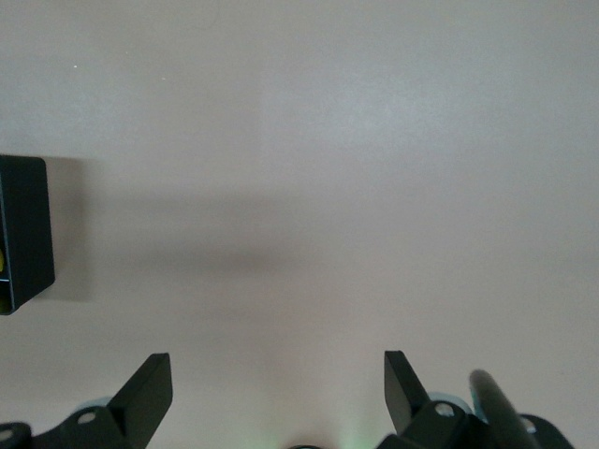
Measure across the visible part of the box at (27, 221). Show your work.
Physical size ≈ 22.5 cm
Edges: (27, 156), (27, 301)
Size in pixels = 301 - 156 = 145 px
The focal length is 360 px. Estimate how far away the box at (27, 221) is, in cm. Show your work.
Distance from the camera = focal length * physical size / size in pixels = 360 * 22.5 / 145 = 55.9 cm
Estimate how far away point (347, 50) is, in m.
0.54
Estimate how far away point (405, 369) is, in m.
0.13
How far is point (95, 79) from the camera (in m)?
0.56
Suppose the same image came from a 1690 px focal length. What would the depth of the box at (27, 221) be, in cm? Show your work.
Distance from the camera = focal length * physical size / size in pixels = 1690 * 22.5 / 145 = 262.2 cm
